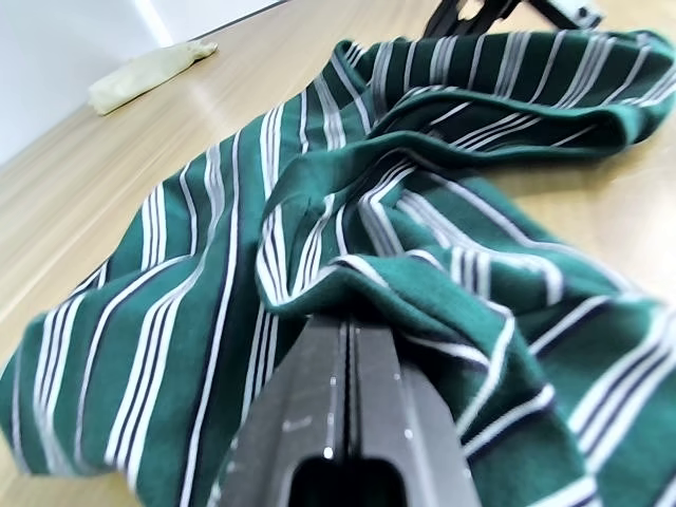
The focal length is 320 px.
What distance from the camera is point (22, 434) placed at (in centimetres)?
9.5

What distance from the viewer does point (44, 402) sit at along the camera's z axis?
94 millimetres

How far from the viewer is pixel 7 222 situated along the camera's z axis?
33.7 cm

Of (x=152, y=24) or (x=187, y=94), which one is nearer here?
(x=187, y=94)

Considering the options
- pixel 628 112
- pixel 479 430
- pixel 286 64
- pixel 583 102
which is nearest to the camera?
pixel 479 430

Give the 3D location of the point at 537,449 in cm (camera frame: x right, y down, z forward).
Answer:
(3.7, 3.3, 6.1)

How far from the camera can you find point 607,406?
0.211 ft

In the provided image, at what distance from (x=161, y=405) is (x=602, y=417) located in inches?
4.08

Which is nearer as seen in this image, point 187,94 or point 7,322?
point 7,322

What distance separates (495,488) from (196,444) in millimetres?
69

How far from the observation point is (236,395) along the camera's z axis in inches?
3.41

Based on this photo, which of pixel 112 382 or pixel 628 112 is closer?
pixel 112 382

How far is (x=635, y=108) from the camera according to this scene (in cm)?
13.0

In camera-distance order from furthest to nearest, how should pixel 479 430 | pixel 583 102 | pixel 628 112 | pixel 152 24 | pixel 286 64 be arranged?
pixel 152 24, pixel 286 64, pixel 583 102, pixel 628 112, pixel 479 430

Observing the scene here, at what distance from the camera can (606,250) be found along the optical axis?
0.111 meters

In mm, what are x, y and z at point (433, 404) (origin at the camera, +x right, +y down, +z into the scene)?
(15, 21, 52)

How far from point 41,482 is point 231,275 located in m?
0.115

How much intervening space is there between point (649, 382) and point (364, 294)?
6.0cm

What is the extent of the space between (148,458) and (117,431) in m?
0.012

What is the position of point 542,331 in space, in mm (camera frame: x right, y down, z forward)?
(47, 13, 75)

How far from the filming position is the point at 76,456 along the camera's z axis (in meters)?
0.087

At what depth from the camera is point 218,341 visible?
0.307ft

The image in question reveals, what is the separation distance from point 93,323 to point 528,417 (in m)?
0.123
